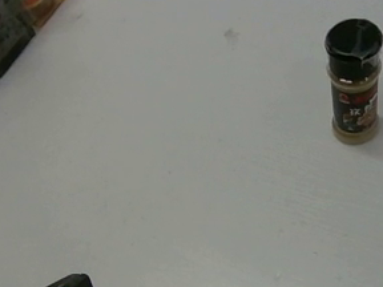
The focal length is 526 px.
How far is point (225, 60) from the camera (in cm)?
52.3
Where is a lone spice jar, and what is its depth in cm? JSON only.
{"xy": [354, 81], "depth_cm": 38.2}
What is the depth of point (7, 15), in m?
0.56
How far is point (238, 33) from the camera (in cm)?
53.8
